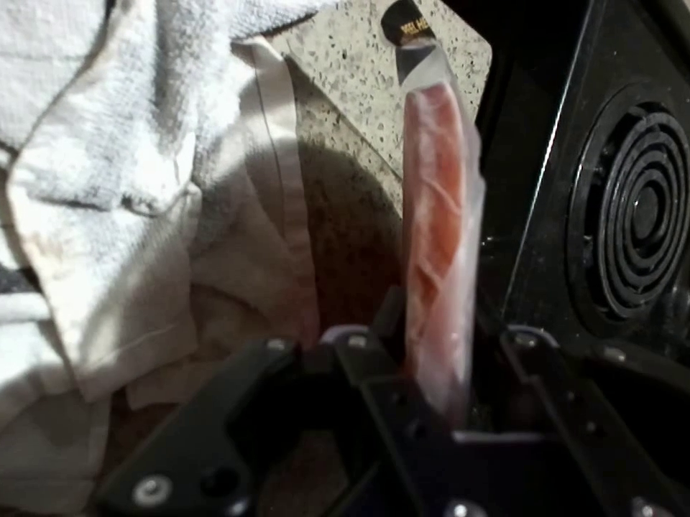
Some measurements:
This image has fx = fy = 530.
how far away is the package located at (434, 216) from the point at (372, 337)
A: 1.8 cm
B: 3.3 cm
B
Which would the camera see as farther away: the package located at (434, 216) or the point at (379, 460)?
A: the point at (379, 460)
B: the package located at (434, 216)
B
Given 20 cm, is the point at (387, 326) nearer the camera than that?
A: No
B: Yes
B
